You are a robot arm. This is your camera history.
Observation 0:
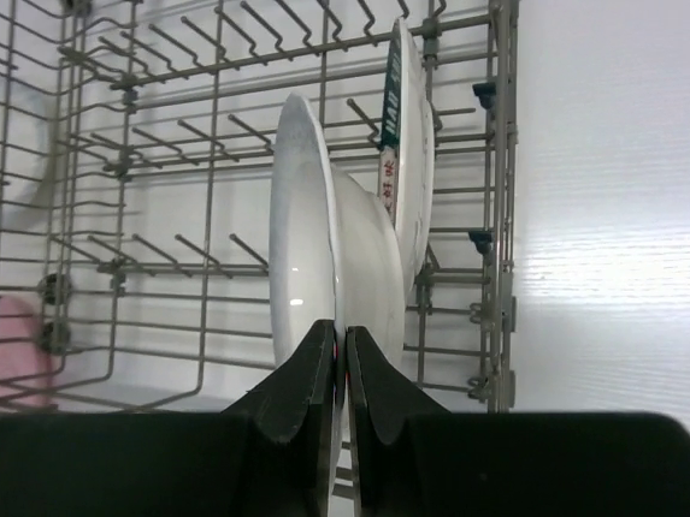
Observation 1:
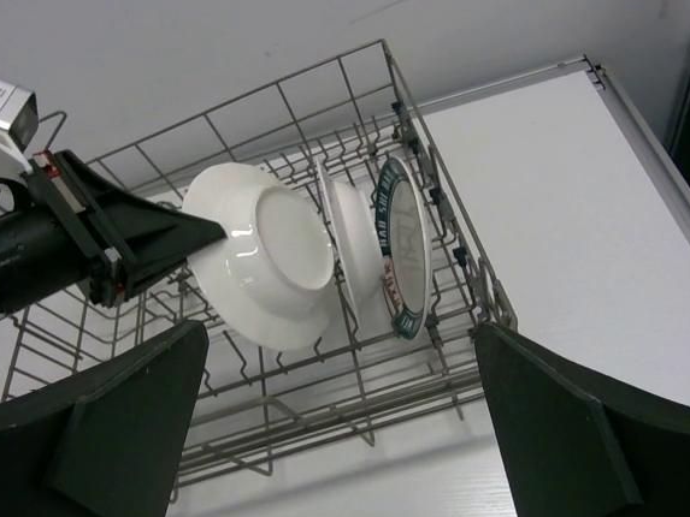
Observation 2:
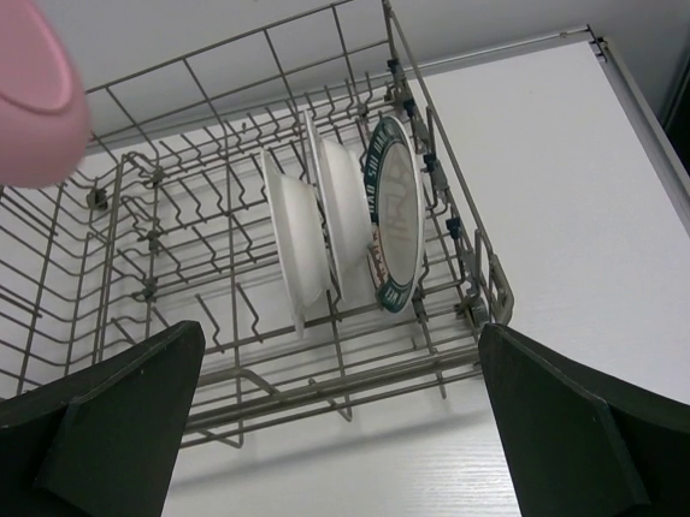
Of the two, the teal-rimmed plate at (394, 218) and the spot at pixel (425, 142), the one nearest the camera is the teal-rimmed plate at (394, 218).
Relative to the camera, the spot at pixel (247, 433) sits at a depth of 477 millimetres.
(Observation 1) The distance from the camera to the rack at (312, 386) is 527 millimetres.
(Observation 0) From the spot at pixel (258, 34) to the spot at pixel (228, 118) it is 87 millimetres.
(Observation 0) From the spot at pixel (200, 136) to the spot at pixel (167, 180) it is 59 millimetres.
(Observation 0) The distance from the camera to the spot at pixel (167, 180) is 470 millimetres.
